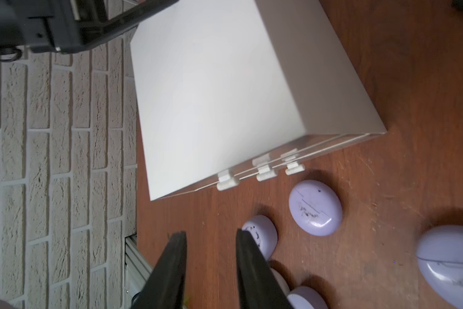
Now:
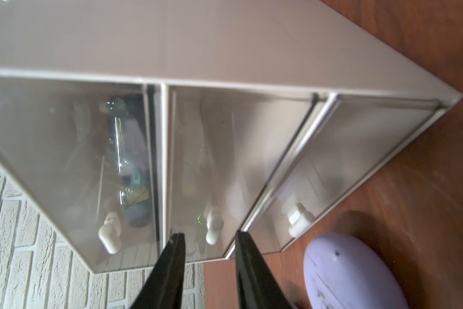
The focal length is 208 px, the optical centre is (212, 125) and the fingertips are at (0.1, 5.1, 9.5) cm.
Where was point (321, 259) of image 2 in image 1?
[308, 193]
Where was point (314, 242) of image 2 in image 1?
[302, 185]
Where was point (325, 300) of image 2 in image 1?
[306, 211]
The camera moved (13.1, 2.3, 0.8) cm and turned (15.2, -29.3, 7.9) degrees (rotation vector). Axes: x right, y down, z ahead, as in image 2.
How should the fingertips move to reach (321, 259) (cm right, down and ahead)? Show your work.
Match in image 1: (308, 193)
Lens distortion: small
With the camera's turn undone = (308, 193) rotated by (-15.2, 29.3, -7.9) degrees = (572, 296)
Disparity in x = 572 - 321 = 251 px
Pixels from centre = 572 - 212 = 360 px
Depth = (focal length * move right - pixels from centre * move ahead) / disparity = (208 * 13.1 - 360 * 0.8) / 251 = (2724.8 - 288) / 251 = 2436.8 / 251 = 9.7 cm
Right of the camera: about 5.1 cm
Down from the camera: about 5.8 cm
From the fingertips = (right, down, depth) - fingertips = (5.1, 5.8, 9.7) - (0.1, 5.1, 9.5) = (5.0, 0.7, 0.2) cm
Between the fingers? no
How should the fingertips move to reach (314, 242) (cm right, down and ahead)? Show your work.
Match in image 1: (302, 185)
Lens distortion: small
With the camera's turn undone = (302, 185) rotated by (-15.2, 29.3, -7.9) degrees = (546, 277)
Disparity in x = 546 - 314 = 232 px
Pixels from centre = 546 - 212 = 334 px
Depth = (focal length * move right - pixels from centre * move ahead) / disparity = (208 * 13.1 - 334 * 0.8) / 232 = (2724.8 - 267.2) / 232 = 2457.6 / 232 = 10.6 cm
Right of the camera: about 5.2 cm
Down from the camera: about 5.6 cm
From the fingertips = (right, down, depth) - fingertips = (5.2, 5.6, 10.6) - (0.1, 5.1, 9.5) = (5.1, 0.5, 1.1) cm
Between the fingers? no
